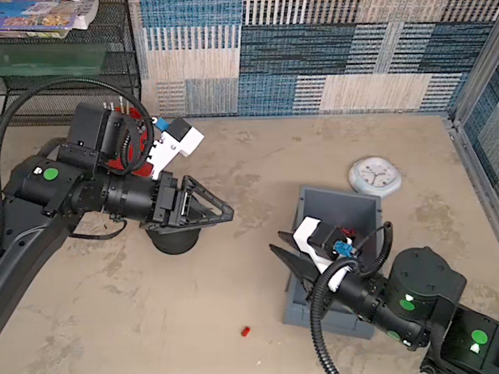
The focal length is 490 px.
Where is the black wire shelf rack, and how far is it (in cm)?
(14, 49), 105.0 cm
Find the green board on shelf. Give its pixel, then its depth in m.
(6, 59), 1.000 m
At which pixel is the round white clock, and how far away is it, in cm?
(381, 176), 108.6 cm
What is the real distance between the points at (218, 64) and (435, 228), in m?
0.59
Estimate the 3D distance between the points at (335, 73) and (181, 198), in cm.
73.9
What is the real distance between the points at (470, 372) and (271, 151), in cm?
72.2
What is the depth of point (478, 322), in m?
0.53
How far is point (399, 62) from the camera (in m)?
1.16
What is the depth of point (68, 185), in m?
0.51
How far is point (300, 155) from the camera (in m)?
1.17
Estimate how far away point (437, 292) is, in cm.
48.7
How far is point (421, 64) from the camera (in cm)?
116.3
